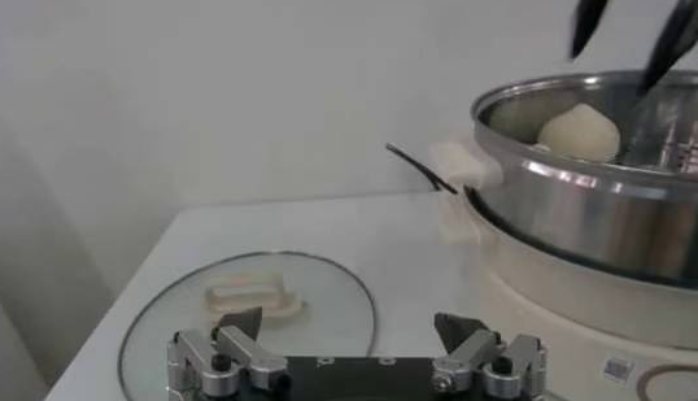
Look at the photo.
pot (x, y) = <597, 221>
the point at <465, 77> distance to camera = 653 mm.
Distance (the point at <60, 0>, the point at <161, 133>) = 226 mm.
